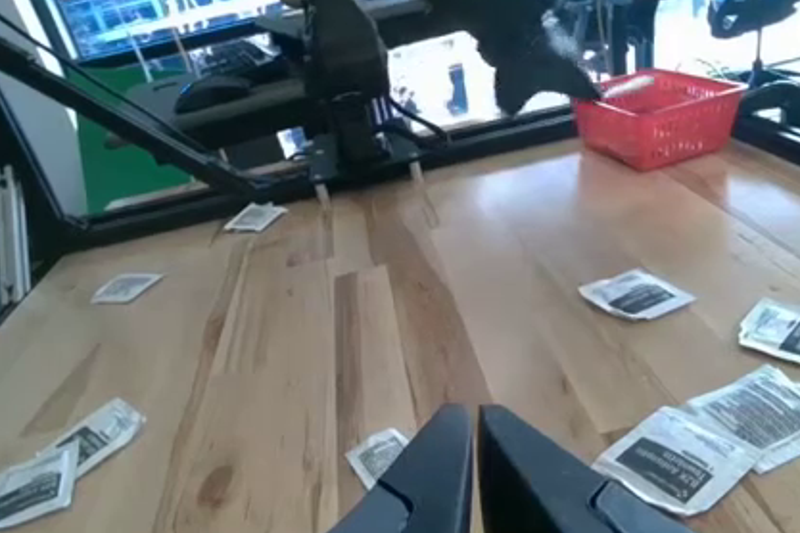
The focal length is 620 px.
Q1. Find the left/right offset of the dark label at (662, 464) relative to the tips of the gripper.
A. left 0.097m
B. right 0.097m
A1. B

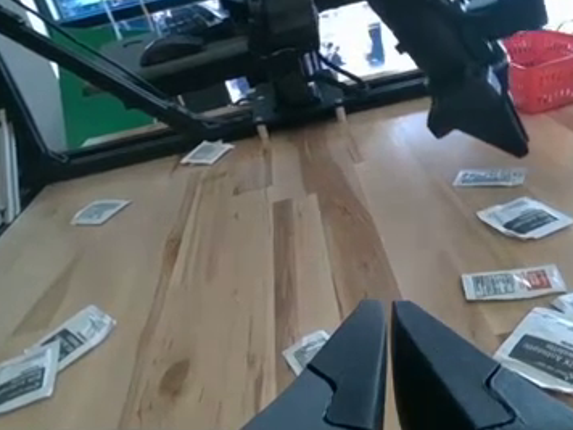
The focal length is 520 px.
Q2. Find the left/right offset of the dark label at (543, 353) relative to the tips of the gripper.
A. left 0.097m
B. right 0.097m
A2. B

